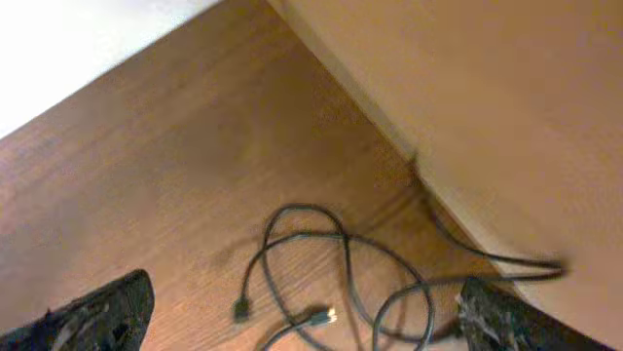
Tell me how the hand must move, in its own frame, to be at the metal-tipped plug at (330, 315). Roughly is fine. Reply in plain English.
For the jaws to reach the metal-tipped plug at (330, 315), they need to travel 22mm to the right, 204mm down and 172mm forward.
